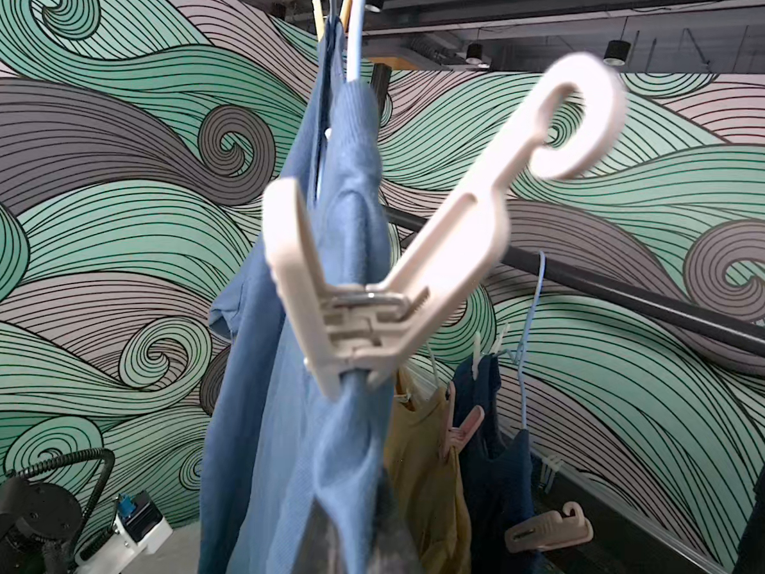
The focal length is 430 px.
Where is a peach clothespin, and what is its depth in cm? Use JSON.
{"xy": [549, 531], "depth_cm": 28.3}
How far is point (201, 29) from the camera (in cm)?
68.7
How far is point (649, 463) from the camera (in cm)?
57.4
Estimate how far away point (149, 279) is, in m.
0.728
